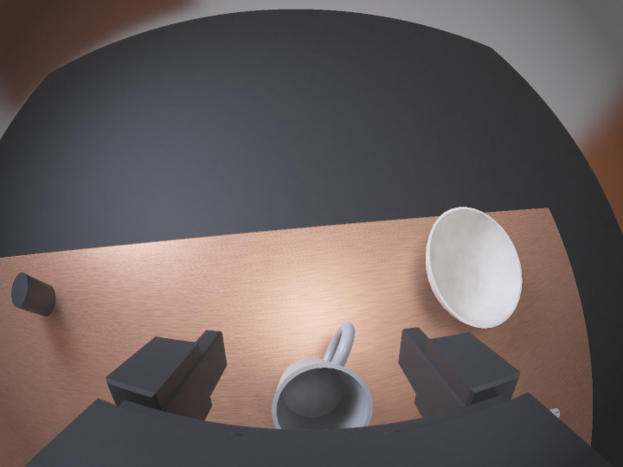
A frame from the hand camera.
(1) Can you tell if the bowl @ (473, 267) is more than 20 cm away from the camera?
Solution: yes
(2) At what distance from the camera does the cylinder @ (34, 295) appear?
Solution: 18.6 cm
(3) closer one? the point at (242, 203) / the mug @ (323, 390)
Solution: the mug @ (323, 390)
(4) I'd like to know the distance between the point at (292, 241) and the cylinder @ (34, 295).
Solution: 35.7 cm
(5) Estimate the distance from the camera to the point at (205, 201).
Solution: 138.1 cm
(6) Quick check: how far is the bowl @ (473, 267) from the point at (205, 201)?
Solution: 138.1 cm
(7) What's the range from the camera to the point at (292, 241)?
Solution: 29.3 cm
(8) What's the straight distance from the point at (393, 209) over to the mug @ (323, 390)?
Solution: 134.0 cm
